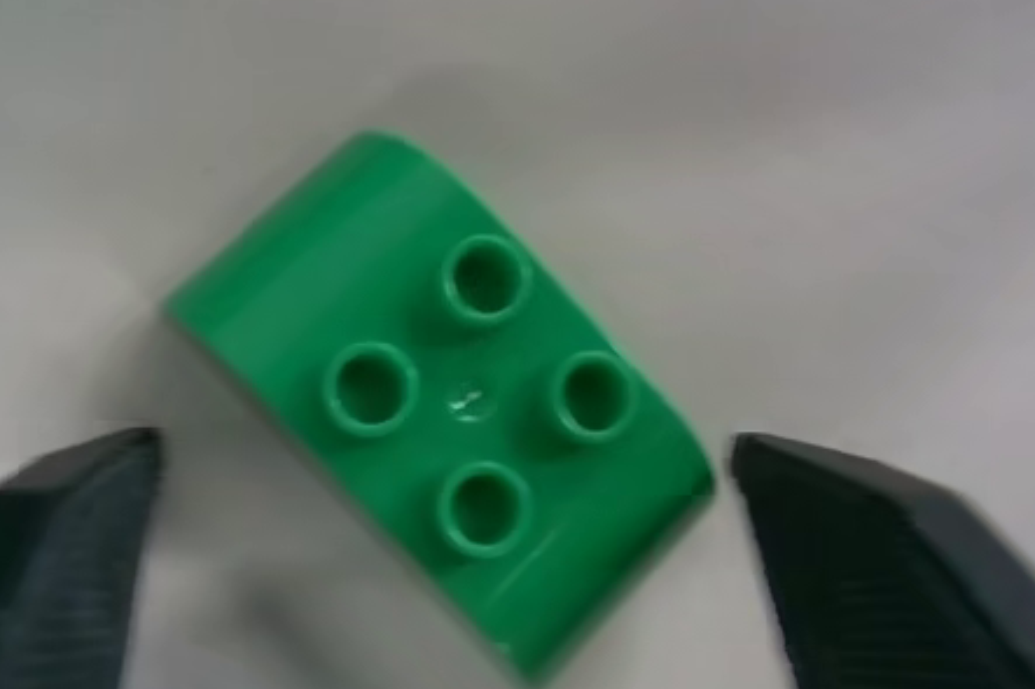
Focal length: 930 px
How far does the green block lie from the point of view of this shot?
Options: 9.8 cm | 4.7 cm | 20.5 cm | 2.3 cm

9.8 cm

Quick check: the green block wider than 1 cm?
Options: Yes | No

Yes

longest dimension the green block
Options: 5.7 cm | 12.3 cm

5.7 cm

